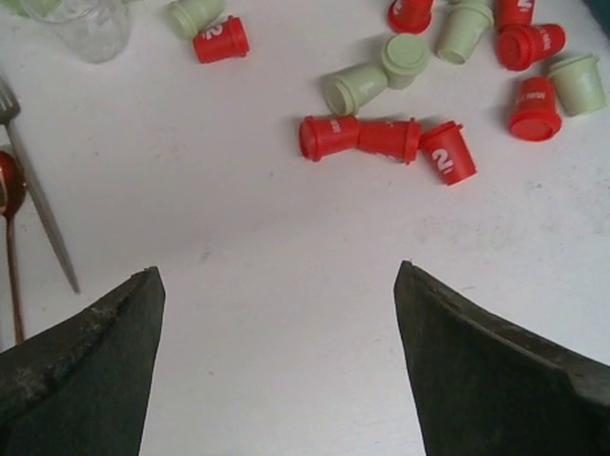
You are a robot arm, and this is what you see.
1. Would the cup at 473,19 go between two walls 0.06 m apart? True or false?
true
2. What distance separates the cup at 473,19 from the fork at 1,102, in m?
0.406 m
